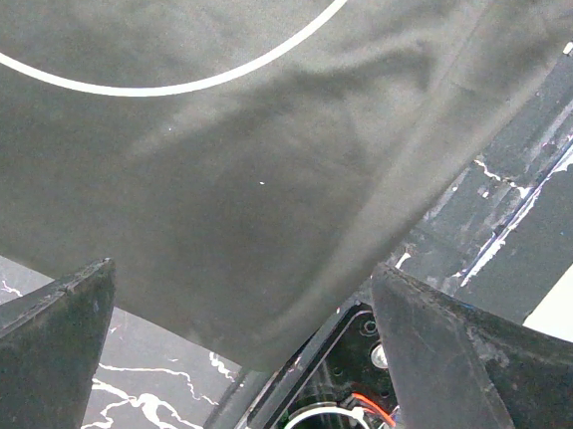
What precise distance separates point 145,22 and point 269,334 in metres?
0.202

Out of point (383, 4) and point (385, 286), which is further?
point (383, 4)

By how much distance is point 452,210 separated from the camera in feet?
0.904

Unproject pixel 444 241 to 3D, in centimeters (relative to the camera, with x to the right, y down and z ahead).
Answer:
(9.9, 1.7, 28.1)

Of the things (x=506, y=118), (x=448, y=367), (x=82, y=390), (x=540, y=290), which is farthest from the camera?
(x=540, y=290)

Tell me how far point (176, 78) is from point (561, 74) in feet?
0.706

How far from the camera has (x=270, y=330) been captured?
284mm

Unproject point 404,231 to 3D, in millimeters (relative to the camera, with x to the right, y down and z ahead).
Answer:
(72, 11, 275)

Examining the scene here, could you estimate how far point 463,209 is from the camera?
27.6 cm

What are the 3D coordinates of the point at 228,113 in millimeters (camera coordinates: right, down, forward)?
(-33, -56, 238)

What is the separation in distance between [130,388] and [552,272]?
29.3 cm

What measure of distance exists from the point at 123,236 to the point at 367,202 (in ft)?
0.488

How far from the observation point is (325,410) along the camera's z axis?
11.47 inches

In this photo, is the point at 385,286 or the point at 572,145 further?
the point at 572,145

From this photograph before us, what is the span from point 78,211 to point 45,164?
3.2 cm

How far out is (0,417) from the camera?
0.250 ft

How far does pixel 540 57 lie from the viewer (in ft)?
0.821

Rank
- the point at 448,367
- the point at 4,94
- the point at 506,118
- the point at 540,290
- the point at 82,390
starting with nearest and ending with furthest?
the point at 448,367, the point at 82,390, the point at 4,94, the point at 506,118, the point at 540,290

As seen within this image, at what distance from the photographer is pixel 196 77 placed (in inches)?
9.06

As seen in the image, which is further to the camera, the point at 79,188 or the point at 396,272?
the point at 79,188

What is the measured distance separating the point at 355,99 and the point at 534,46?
10.2cm

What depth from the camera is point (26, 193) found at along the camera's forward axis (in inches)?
9.37

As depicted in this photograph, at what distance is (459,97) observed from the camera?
252 mm
